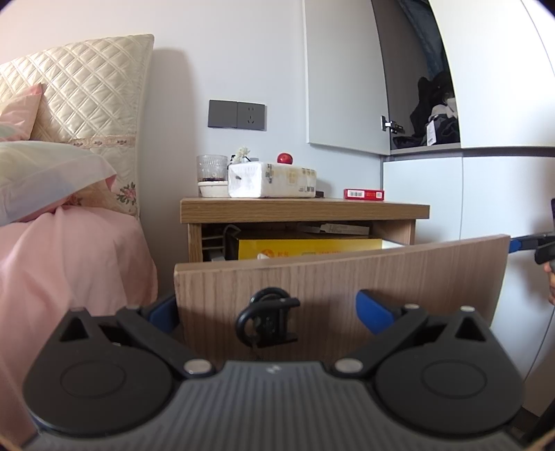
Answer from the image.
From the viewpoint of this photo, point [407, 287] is 15.4 cm away.
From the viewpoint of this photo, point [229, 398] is 5.1 cm away.
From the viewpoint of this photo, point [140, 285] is 36.7 cm away.
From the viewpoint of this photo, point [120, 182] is 51.2 cm away.
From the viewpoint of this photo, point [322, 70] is 75.9 cm away.
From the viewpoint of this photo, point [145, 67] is 52.0 cm away.
